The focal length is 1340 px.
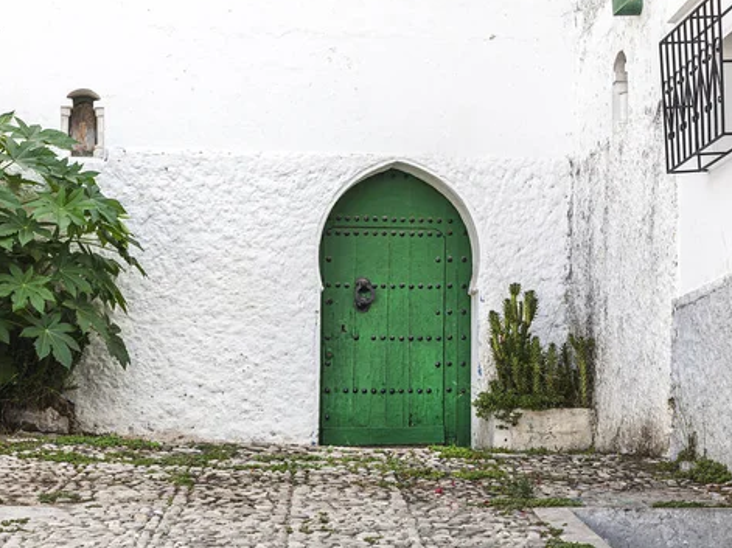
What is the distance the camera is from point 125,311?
9952mm

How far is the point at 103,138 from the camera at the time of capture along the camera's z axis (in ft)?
33.6

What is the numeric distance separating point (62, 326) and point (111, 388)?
104cm

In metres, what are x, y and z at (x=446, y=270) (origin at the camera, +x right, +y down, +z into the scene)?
(0.64, -0.02, 10.66)

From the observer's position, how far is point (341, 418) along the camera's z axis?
10.5 meters

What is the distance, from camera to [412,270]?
10.6m

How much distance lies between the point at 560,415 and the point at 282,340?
218cm

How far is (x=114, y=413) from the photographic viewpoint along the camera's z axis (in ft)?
33.2

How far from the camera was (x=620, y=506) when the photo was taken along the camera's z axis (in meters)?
6.78

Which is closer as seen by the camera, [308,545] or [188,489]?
[308,545]

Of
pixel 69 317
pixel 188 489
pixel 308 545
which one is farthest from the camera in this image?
pixel 69 317

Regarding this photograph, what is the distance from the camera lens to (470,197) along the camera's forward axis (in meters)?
10.5

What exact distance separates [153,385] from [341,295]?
162 cm

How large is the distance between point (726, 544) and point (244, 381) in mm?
4574

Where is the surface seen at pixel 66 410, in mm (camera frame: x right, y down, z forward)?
(-2223, 1014, 9920)

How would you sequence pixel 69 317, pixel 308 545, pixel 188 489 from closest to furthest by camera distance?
pixel 308 545 → pixel 188 489 → pixel 69 317

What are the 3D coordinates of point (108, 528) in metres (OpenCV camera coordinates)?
(-1.23, 1.21, 6.36)

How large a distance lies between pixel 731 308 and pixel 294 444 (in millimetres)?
3819

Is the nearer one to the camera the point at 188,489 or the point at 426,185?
the point at 188,489

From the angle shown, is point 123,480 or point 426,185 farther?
point 426,185

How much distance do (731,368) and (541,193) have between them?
3365mm

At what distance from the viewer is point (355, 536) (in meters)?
6.26

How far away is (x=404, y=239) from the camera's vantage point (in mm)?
10618
